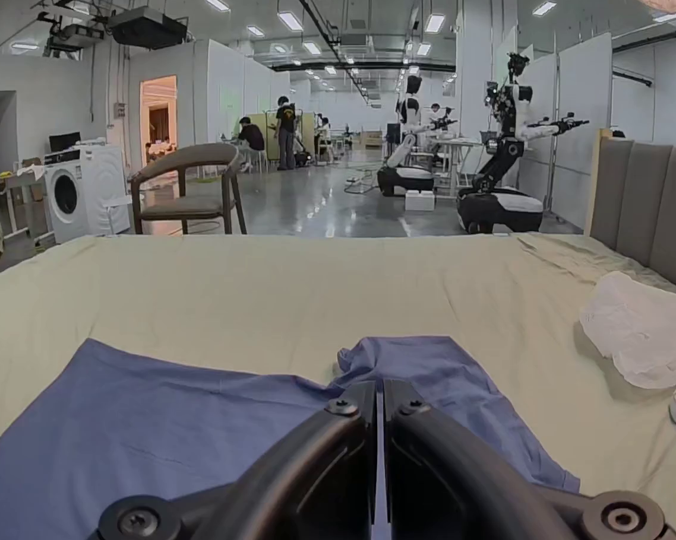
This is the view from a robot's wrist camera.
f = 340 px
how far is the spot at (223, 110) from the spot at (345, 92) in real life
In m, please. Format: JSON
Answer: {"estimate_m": 2.78}
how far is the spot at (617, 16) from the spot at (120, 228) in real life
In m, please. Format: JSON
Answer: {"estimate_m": 10.24}
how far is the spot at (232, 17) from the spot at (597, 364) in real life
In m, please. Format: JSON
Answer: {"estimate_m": 8.86}
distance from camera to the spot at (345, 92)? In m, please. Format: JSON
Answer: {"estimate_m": 6.93}
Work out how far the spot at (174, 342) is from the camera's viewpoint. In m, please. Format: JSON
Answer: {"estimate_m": 0.52}
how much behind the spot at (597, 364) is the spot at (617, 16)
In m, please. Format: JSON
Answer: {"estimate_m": 3.99}
